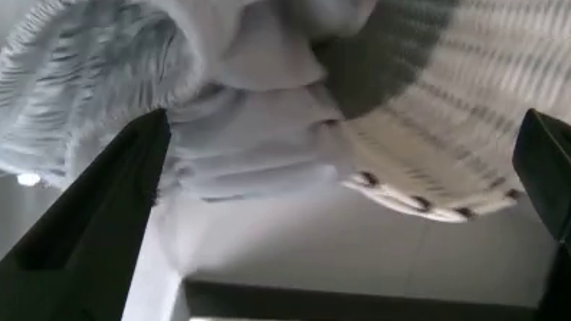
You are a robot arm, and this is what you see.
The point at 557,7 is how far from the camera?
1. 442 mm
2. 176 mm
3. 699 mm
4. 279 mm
4.
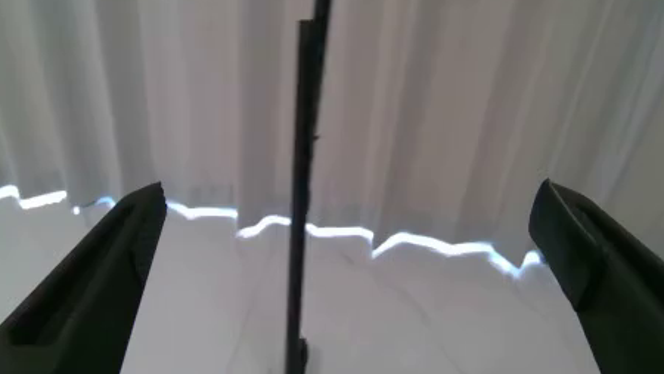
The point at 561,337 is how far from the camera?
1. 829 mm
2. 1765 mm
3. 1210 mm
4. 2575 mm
3.
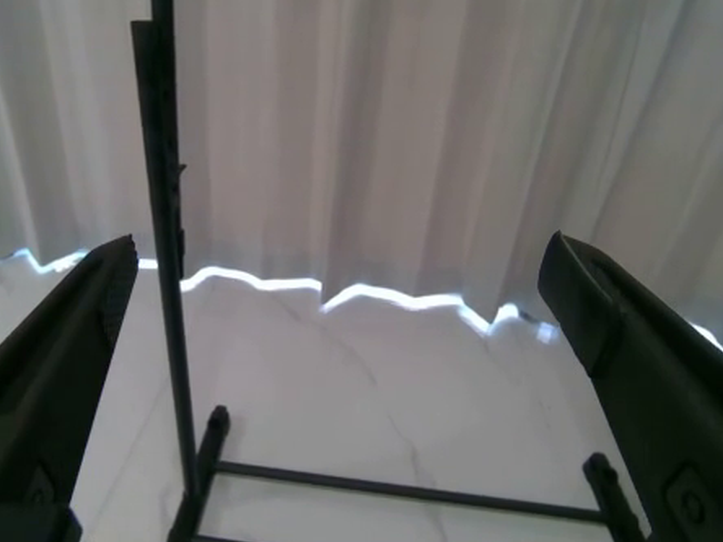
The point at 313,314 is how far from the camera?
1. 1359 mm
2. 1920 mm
1.
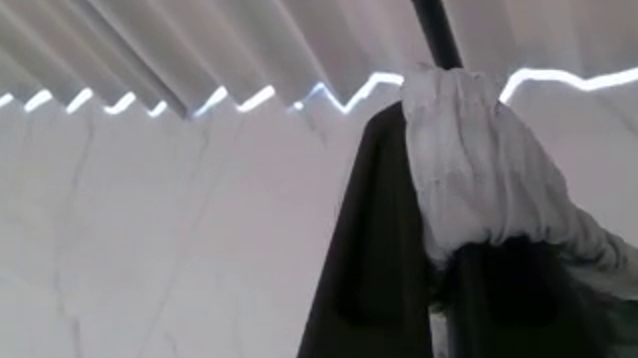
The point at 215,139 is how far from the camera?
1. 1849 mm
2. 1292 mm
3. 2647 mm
1.
